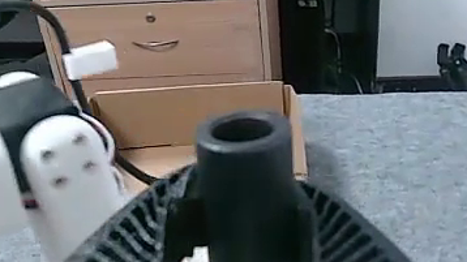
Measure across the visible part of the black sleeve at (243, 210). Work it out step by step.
Actual size ~ 2.1 cm
Edges: (205, 218), (304, 200)
Apparent size = sqrt((304 - 205)**2 + (218 - 200)**2) = 101 px
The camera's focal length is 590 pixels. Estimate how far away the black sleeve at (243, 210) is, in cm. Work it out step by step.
Distance = focal length * actual size / apparent size = 590 * 2.1 / 101 = 12.3 cm
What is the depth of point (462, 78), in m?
1.57
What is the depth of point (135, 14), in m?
1.23
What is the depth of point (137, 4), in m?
1.22
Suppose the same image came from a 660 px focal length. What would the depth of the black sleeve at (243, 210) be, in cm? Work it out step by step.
Distance = focal length * actual size / apparent size = 660 * 2.1 / 101 = 13.7 cm
